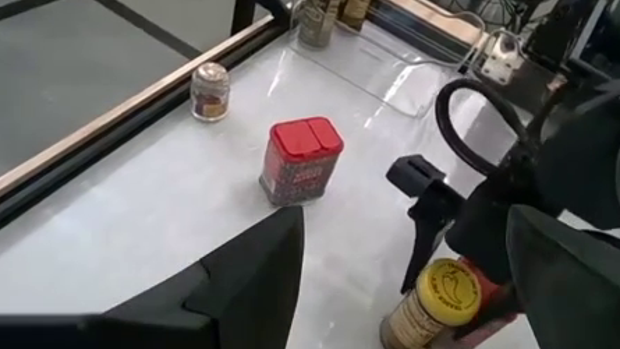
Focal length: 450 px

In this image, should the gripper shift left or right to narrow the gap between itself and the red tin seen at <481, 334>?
right
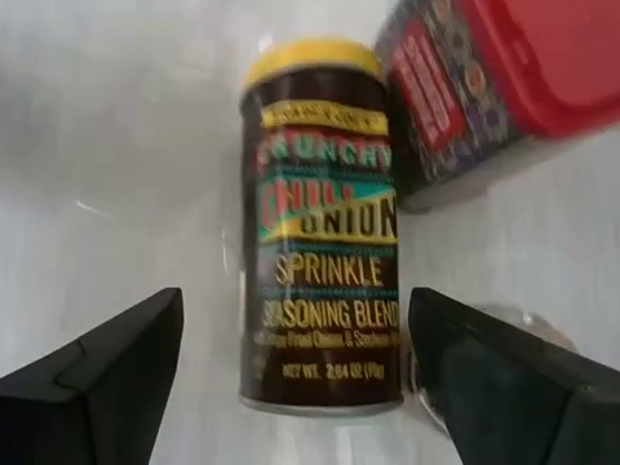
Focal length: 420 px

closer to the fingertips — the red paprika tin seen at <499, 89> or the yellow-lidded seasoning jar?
the yellow-lidded seasoning jar
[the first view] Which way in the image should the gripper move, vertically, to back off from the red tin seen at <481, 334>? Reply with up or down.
up
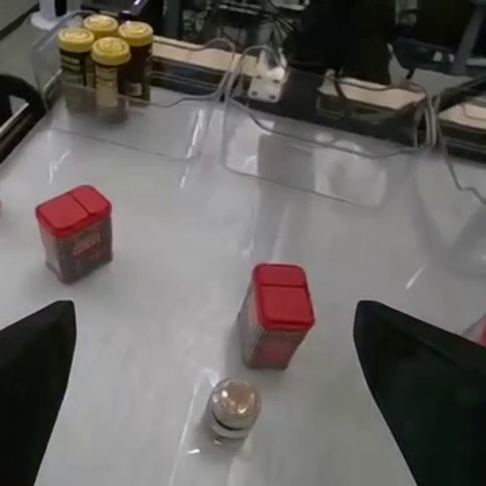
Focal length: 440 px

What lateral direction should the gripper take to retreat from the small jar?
left
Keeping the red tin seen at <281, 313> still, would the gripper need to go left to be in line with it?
no
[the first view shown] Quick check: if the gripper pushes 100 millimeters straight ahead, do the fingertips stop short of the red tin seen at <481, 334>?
yes
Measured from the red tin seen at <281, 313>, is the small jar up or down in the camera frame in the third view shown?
down
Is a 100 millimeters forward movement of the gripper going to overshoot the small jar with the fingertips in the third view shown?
no
